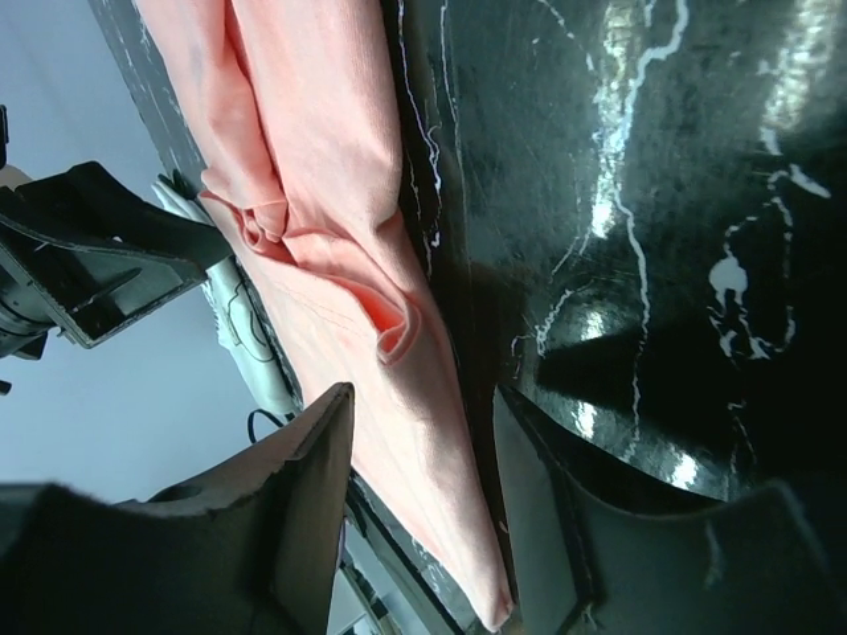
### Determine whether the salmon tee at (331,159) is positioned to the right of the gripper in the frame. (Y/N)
N

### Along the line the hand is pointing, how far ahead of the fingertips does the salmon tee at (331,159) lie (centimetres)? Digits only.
6.5

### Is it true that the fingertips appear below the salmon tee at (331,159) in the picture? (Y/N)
Y

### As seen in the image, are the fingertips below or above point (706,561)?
above

